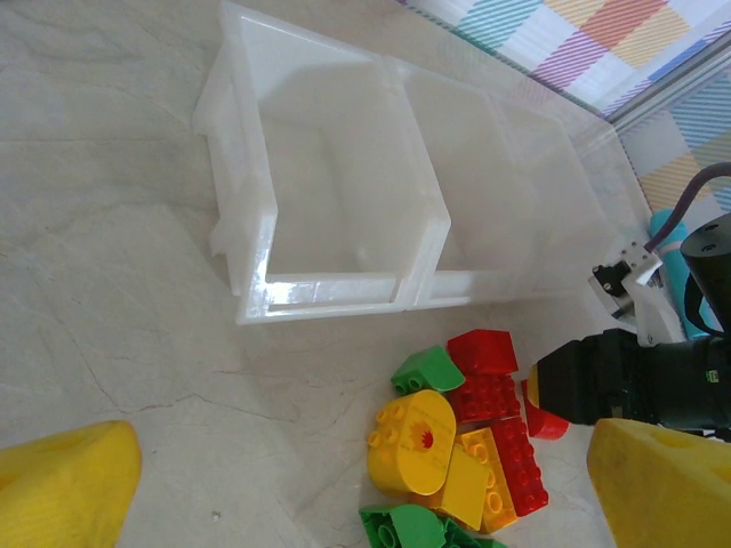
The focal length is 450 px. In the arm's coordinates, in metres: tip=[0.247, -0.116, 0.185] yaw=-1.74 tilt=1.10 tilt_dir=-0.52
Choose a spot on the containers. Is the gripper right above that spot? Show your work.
Containers: pixel (331, 295)
Going straight down, the gripper lands at: (166, 500)
Error right in the picture: about 0.063 m
Error up in the picture: about 0.109 m
Picture right, in the arm's axes = (cos(yaw), sin(yaw)) = (cos(-1.74), sin(-1.74)) = (-0.168, -0.986)
Picture up, in the arm's axes = (-sin(yaw), cos(yaw)) = (0.986, -0.168)
Move = error right * picture right + error up * picture up = 0.063 * (-0.168, -0.986) + 0.109 * (0.986, -0.168) = (0.097, -0.080) m
Goal = tip + move = (0.247, -0.116) + (0.097, -0.080) = (0.344, -0.196) m
Length of the move = sqrt(0.097^2 + (-0.080)^2) = 0.126 m
Lined up (within 0.02 m)? 0.126 >= 0.02, so no
